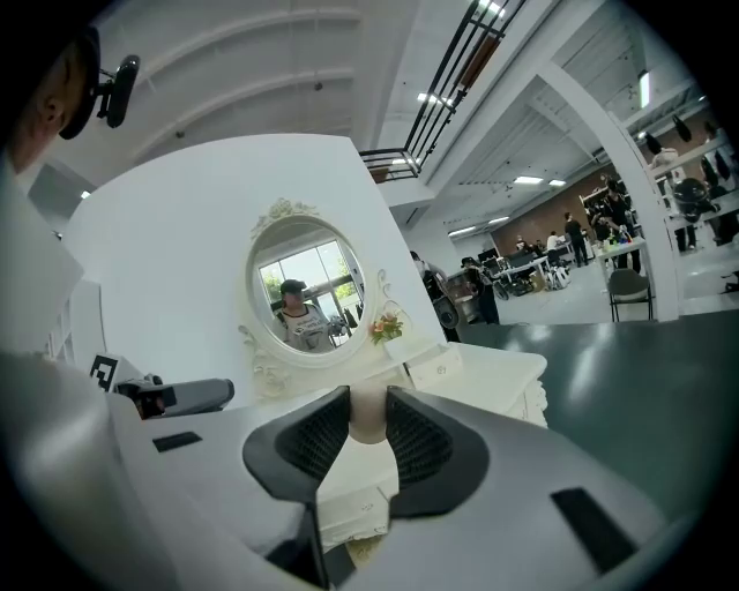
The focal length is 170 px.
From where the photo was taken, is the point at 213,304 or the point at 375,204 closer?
the point at 213,304

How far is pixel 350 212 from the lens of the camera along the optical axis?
726 millimetres

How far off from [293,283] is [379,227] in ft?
1.46

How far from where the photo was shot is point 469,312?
11.589 feet

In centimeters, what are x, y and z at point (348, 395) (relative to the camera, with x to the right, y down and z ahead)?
(-1.5, 6.3, 10.2)

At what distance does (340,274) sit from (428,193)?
2.75 m

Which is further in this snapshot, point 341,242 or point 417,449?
point 341,242

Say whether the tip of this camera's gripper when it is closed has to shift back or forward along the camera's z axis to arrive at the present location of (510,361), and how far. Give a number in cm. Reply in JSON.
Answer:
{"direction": "forward", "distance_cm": 27.5}

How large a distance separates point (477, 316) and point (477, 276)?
3.102 ft

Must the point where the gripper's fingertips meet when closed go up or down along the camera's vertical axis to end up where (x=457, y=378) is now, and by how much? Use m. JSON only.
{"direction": "down", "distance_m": 0.177}

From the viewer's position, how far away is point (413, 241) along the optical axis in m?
3.71

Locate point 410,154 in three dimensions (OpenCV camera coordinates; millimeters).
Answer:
(724, -2726, 2688)

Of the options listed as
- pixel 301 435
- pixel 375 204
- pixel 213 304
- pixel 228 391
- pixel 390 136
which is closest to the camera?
pixel 301 435

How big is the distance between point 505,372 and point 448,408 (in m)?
0.44

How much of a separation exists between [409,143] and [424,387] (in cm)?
383.0

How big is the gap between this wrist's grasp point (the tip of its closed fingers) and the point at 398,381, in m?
0.53

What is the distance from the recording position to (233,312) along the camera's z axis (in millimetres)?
562

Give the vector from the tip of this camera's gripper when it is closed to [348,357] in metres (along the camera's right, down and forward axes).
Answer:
(-0.083, 0.170, 0.520)

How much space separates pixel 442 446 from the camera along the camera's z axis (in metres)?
0.05

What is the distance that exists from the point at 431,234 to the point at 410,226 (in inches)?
21.51

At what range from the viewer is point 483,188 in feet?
9.67

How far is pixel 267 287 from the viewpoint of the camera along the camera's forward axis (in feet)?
2.08

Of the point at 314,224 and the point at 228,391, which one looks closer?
the point at 228,391

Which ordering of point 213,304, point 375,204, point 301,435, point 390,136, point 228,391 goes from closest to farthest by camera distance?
point 301,435, point 228,391, point 213,304, point 375,204, point 390,136

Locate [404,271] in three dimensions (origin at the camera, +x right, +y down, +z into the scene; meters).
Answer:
(0.143, -0.115, 0.750)

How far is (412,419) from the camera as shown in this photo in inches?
2.93

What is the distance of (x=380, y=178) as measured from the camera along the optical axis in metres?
2.68
